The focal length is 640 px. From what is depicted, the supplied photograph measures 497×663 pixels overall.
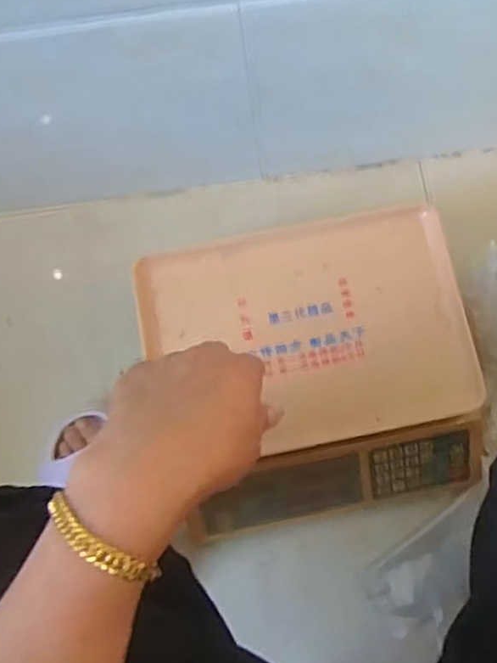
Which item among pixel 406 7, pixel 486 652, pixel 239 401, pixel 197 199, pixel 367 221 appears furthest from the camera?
pixel 197 199

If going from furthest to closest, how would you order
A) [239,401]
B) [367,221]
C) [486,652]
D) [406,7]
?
[367,221], [406,7], [486,652], [239,401]

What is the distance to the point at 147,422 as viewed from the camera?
288 millimetres

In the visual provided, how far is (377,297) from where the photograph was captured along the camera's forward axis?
0.665 m

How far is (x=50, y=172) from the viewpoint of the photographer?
921 millimetres

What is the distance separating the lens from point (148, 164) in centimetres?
89.9

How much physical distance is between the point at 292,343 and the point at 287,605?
300 millimetres

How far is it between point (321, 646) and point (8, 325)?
0.542 meters

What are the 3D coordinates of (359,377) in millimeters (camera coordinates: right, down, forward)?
(115, 48, 652)

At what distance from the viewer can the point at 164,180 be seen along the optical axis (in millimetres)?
912

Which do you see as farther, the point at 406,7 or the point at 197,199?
the point at 197,199

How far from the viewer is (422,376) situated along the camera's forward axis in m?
0.640

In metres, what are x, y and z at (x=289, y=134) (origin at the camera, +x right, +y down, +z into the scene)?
(0.051, -0.230, 0.767)

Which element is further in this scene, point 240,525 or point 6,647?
point 240,525

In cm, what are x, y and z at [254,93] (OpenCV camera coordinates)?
(0.9, -24.9, 69.4)

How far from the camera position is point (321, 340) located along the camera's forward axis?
2.183ft

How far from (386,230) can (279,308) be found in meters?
0.145

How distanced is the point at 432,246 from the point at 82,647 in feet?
1.748

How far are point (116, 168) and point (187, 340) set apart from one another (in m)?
0.350

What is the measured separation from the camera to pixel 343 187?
0.835 m

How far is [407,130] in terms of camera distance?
79.4cm

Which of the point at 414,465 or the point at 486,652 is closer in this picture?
the point at 486,652

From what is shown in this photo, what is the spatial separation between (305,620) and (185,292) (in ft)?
1.279
